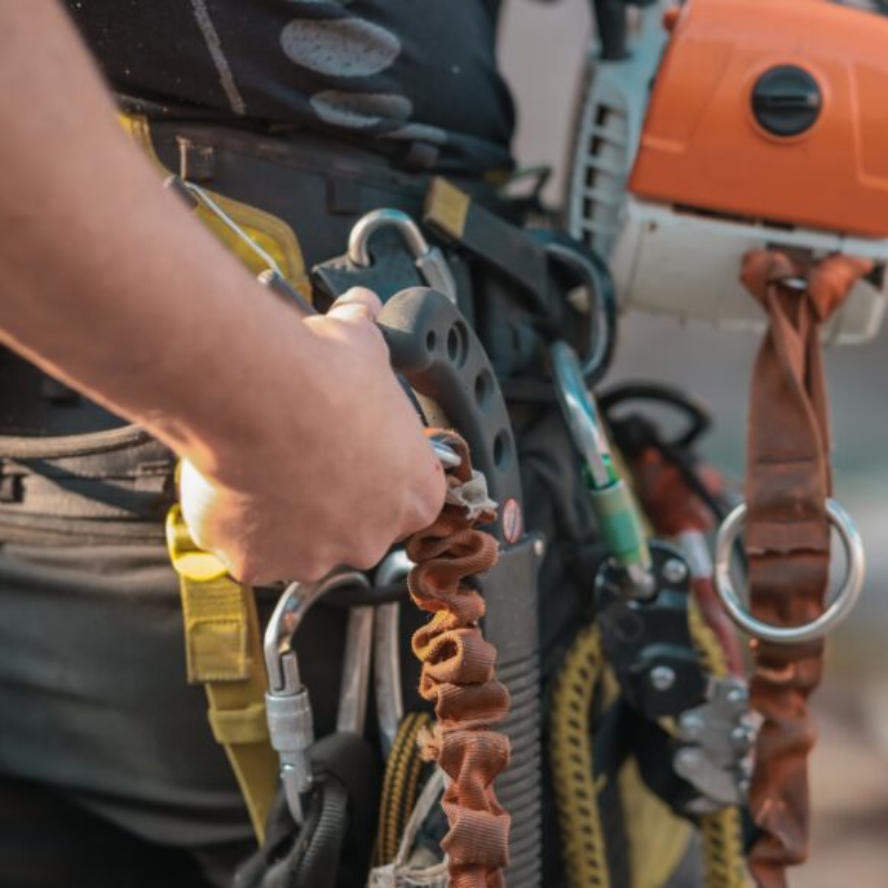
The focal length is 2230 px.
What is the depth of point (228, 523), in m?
0.81
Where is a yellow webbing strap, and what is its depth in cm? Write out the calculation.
Position in the image: (227, 663)
Edges: (176, 506), (261, 837)
Span in pixels = sqrt((261 - 176)^2 + (837 - 506)^2) = 342 px
Real span ≈ 15.8 cm
Distance from the camera = focal length * real span / span in pixels = 2230 * 15.8 / 342 = 103.0 cm
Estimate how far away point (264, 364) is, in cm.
76.8
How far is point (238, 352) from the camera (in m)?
0.76
